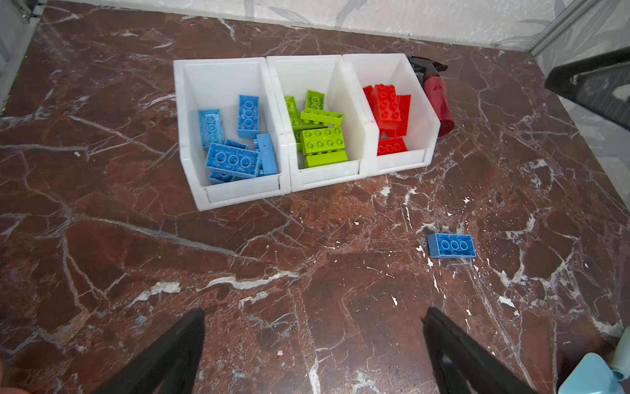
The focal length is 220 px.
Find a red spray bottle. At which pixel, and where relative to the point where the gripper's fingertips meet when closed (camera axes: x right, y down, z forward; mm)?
[437, 98], offset (234, -222, 320)

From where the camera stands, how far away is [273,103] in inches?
11.58

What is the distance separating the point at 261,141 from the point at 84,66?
0.311 meters

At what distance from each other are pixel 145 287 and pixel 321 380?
9.22 inches

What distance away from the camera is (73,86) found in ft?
1.093

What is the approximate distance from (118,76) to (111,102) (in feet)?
0.163

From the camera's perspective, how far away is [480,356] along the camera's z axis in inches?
2.59

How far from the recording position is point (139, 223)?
0.285m

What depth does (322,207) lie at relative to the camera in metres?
0.339

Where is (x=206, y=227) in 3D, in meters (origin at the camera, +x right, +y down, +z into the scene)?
(-0.145, 0.039, 0.298)

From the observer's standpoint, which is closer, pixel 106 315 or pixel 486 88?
pixel 106 315

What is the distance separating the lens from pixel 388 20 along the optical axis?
1.755 feet

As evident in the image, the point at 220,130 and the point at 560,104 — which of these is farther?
the point at 560,104

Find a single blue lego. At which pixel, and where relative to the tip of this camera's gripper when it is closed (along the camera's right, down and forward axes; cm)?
(451,245), offset (20.8, 1.8, 23.9)

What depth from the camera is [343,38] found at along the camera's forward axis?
1.610 feet

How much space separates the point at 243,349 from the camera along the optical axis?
0.848 ft

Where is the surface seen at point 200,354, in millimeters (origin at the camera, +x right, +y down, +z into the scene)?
(-48, 63, 93)

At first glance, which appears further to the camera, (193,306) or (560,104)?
(560,104)

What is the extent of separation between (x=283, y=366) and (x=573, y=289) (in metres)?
0.493
